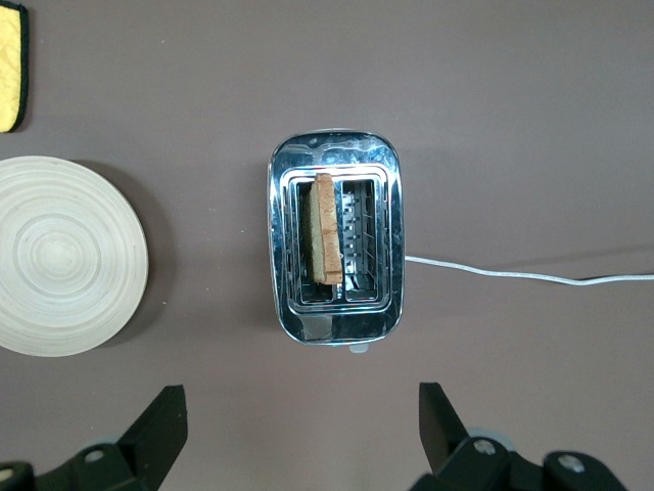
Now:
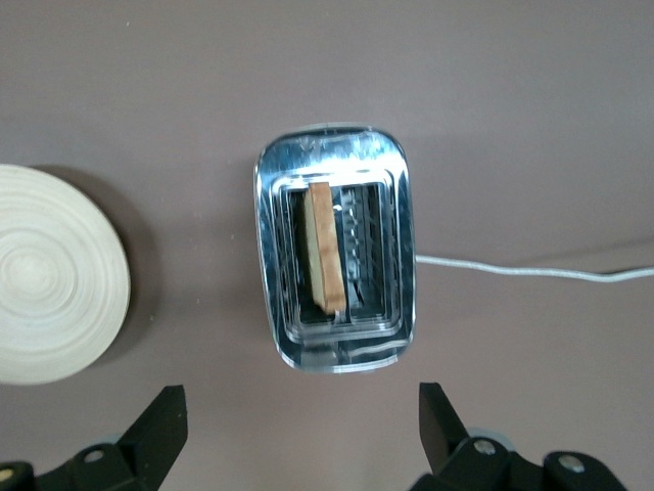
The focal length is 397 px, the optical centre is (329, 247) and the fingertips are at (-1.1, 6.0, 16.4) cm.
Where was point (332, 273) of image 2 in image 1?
[331, 252]
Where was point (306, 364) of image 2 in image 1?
[305, 336]
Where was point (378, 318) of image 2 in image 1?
[371, 300]
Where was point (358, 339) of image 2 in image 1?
[352, 314]
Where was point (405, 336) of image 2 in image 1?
[394, 313]
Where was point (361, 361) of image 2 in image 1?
[354, 336]
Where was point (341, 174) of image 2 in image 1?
[343, 170]
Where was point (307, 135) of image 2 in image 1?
[314, 136]
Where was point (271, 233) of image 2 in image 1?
[280, 218]
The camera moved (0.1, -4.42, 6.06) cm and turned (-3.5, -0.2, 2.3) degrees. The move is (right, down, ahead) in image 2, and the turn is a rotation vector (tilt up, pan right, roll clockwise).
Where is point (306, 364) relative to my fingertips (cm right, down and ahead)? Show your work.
In image 1: (305, 336)
Lens distortion: small
With the camera's turn undone = (305, 336) rotated by (3.5, 0.2, -2.3) degrees = (310, 312)
Shift in y = 312 - 364 = -52 px
Pixels from centre = 312 - 247 = 65 px
Depth = (focal length · move down - pixels from centre · move ahead) / shift = (397 · (-4.42) - 65 · 6.06) / (-52) = (-1754.74 - 393.9) / (-52) = -2148.64 / (-52) = 41.3 cm
Right of the camera = (x - centre x) · depth / focal length = (306 - 329) · 41.3 / 397 = -2.4 cm
Down from the camera = (y - centre y) · depth / focal length = (364 - 247) · 41.3 / 397 = 12.2 cm
From the fingertips = (right, down, depth) - fingertips = (-2.4, 12.2, 41.3) - (-1.1, 6.0, 16.4) = (-1.3, 6.2, 24.9) cm
Between the fingers? no
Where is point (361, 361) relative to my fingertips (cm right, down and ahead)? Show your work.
In image 1: (354, 336)
Lens distortion: small
With the camera's turn undone = (354, 336) rotated by (3.5, 0.2, -2.3) degrees = (358, 310)
Shift in y = 310 - 361 = -51 px
Pixels from centre = 310 - 247 = 63 px
Depth = (focal length · move down - pixels from centre · move ahead) / shift = (397 · (-4.42) - 63 · 6.06) / (-51) = (-1754.74 - 381.78) / (-51) = -2136.52 / (-51) = 41.9 cm
Right of the camera = (x - centre x) · depth / focal length = (361 - 329) · 41.9 / 397 = 3.4 cm
Down from the camera = (y - centre y) · depth / focal length = (361 - 247) · 41.9 / 397 = 12.0 cm
From the fingertips = (right, down, depth) - fingertips = (3.4, 12.0, 41.9) - (-1.1, 6.0, 16.4) = (4.5, 6.0, 25.5) cm
Between the fingers? no
